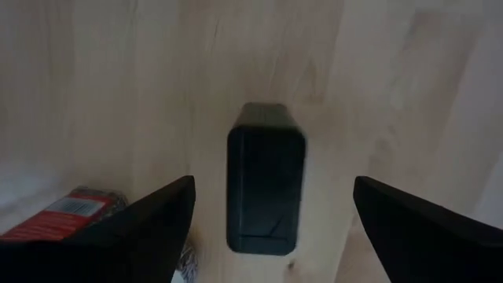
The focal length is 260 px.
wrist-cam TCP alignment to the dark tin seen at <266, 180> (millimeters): 5 left / 7 up
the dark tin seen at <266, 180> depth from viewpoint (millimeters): 101
